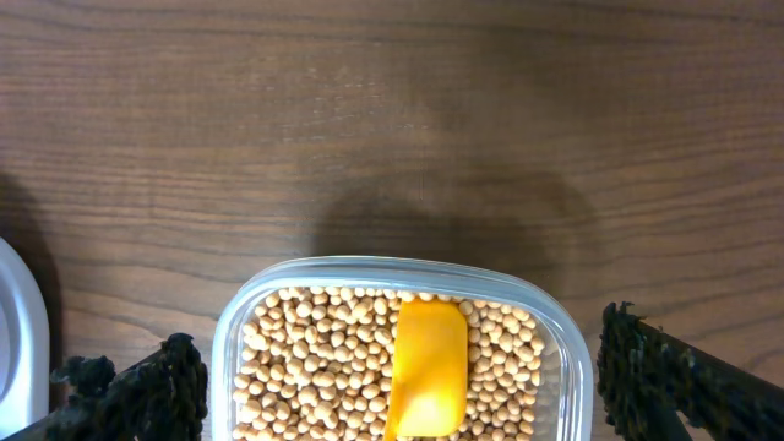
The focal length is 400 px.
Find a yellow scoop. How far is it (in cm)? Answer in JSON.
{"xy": [425, 414], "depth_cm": 16.1}
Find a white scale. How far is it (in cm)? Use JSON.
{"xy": [22, 311], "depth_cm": 23.9}
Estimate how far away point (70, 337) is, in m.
0.262
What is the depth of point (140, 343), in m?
0.256
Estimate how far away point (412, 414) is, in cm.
16.0
